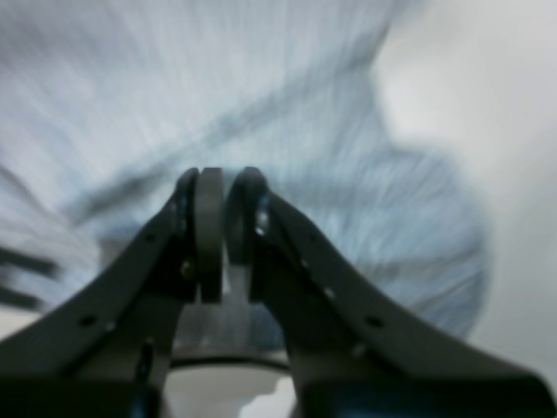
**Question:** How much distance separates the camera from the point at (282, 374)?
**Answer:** about 16.4 centimeters

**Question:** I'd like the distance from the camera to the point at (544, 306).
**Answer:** about 22.4 centimeters

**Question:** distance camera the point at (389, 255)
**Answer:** about 17.1 centimeters

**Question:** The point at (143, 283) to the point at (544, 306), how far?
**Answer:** about 26.2 centimeters

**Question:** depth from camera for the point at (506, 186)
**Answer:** about 20.7 centimeters

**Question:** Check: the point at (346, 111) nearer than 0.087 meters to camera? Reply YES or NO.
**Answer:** NO

